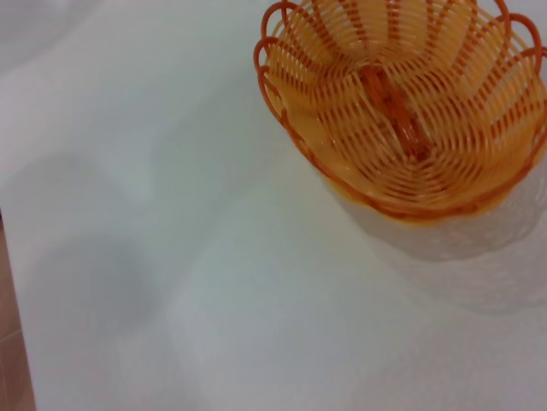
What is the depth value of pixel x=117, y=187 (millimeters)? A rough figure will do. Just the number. 335
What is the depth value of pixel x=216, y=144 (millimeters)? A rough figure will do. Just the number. 342
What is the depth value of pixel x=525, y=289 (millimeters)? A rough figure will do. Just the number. 254
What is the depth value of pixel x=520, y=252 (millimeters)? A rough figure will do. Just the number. 265
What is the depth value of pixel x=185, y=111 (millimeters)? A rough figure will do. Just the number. 365
